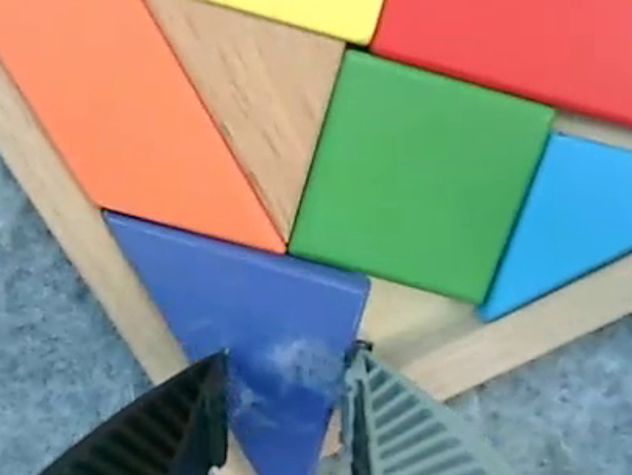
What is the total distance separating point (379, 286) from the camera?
0.130 m

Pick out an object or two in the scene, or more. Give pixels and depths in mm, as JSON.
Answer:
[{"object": "green square", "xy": [418, 172], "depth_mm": 119}, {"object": "orange parallelogram", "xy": [100, 89], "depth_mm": 114}, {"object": "square wooden tray", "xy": [10, 119], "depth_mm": 115}, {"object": "light blue triangle", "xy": [598, 205], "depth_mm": 120}, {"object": "dark blue triangle", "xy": [262, 324], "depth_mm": 126}]

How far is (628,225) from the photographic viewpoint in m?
0.121

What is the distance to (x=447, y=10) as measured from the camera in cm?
11.1

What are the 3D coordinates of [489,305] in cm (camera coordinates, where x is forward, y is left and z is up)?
(12.5, -3.0, -1.2)

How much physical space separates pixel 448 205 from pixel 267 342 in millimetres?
40

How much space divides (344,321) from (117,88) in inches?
2.18

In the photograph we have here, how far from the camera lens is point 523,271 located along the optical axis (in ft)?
0.405

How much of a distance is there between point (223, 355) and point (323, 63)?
54 mm

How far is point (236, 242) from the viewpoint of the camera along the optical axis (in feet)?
0.404

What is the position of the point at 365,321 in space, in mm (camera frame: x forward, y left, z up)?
(132, -9, -16)

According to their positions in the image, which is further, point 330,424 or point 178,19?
point 330,424

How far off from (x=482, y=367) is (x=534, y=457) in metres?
0.028

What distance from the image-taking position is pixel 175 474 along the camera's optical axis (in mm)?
96

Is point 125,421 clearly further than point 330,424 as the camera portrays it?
No

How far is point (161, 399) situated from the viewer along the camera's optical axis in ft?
0.358

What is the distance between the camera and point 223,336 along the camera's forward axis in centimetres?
12.7
